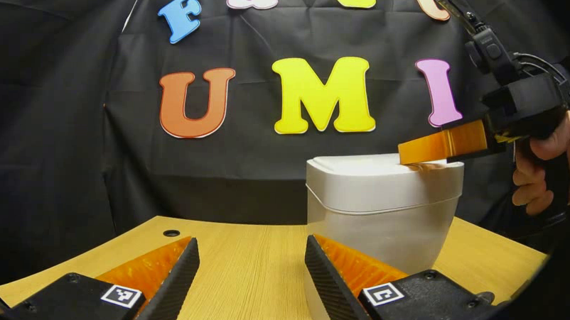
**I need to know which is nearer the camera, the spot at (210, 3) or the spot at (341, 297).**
Between the spot at (210, 3) and the spot at (341, 297), the lens is nearest to the spot at (341, 297).

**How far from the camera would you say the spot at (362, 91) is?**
The z-distance from the camera to the spot at (362, 91) is 68.7 centimeters.

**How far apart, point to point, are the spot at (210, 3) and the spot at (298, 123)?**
The real-world distance between the spot at (210, 3) and the spot at (298, 123) is approximately 68.8 centimeters.

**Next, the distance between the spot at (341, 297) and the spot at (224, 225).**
The distance from the spot at (341, 297) to the spot at (224, 225) is 62.3 centimeters.

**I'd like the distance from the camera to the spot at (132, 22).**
The spot at (132, 22) has a depth from the camera of 66.7 centimeters.

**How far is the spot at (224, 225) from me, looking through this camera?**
The distance between the lens and the spot at (224, 225) is 65.0 centimeters.

